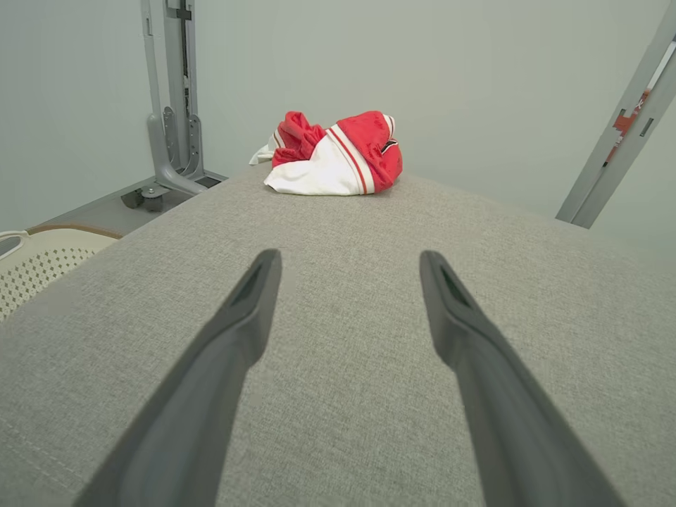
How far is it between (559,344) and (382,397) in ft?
0.490

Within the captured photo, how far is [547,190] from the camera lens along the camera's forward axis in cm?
72.7

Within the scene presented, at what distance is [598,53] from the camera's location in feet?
1.911

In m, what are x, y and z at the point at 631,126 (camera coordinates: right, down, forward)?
(0.555, -0.241, 0.620)

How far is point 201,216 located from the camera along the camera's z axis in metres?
0.345

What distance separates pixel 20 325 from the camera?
224mm

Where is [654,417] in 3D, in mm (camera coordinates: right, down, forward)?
(209, 109, 219)

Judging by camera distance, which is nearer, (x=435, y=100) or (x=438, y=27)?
(x=438, y=27)

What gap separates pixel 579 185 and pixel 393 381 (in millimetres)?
707

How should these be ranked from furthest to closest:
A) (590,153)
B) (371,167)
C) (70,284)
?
(590,153), (371,167), (70,284)

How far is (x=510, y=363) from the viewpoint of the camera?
0.068 metres

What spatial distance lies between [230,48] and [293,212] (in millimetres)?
685

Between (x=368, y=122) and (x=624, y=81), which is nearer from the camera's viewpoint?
(x=368, y=122)

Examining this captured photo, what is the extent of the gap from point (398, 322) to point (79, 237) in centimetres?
63.8

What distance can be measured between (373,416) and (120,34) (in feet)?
2.960

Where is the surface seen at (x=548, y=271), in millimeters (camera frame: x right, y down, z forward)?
(207, 18, 335)

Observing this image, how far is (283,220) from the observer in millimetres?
346

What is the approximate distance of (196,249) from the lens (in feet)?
0.973

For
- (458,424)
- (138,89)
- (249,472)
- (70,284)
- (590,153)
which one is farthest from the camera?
(138,89)

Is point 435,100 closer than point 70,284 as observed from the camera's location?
No

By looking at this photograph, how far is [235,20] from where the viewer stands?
78.3 centimetres

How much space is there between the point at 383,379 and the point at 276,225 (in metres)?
0.182

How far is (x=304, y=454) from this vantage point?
0.610 ft
